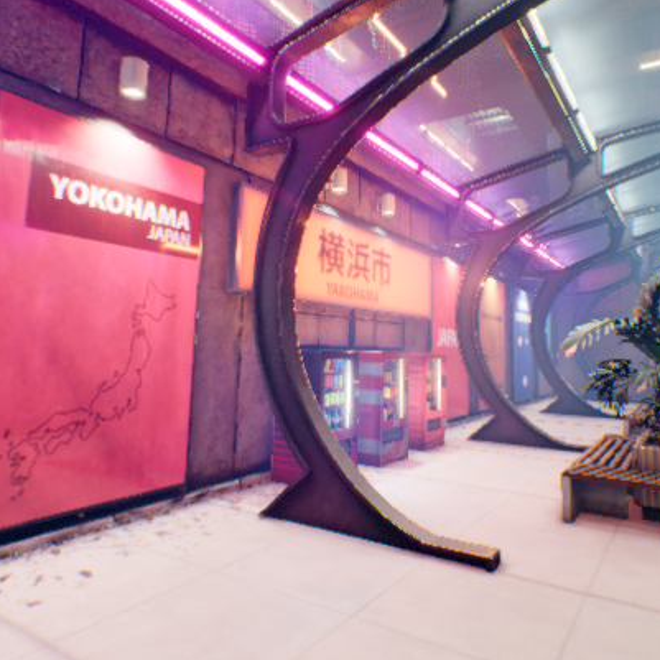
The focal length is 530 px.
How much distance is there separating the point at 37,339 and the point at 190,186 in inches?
110

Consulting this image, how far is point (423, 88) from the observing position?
69.0 ft

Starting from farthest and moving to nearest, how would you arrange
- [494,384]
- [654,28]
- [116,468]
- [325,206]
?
[654,28]
[494,384]
[325,206]
[116,468]

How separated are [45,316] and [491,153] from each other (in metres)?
31.8

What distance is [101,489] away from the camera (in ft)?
20.7

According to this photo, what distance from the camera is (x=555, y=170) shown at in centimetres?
2654

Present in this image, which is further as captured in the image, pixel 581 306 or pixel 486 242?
pixel 581 306

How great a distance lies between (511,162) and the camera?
103ft

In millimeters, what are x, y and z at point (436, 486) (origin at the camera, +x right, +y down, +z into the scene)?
(1690, 2374, 8299)

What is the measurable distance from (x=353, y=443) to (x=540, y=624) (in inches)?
192

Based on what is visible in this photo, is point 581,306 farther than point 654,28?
Yes

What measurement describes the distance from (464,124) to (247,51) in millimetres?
25420

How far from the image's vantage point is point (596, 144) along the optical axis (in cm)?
1110

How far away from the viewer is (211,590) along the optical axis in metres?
4.82

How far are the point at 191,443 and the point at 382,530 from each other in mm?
3007

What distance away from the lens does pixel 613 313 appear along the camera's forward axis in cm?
2483

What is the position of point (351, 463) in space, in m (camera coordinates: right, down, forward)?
(0.28, 1.54, 6.37)

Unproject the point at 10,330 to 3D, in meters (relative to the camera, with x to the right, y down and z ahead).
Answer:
(-3.14, -0.03, 5.48)

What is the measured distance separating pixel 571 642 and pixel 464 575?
1.25 meters

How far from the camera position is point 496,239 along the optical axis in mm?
12393

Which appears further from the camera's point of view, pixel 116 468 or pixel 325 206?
pixel 325 206

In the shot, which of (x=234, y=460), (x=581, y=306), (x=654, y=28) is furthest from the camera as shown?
(x=581, y=306)

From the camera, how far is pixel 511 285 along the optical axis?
65.7 feet
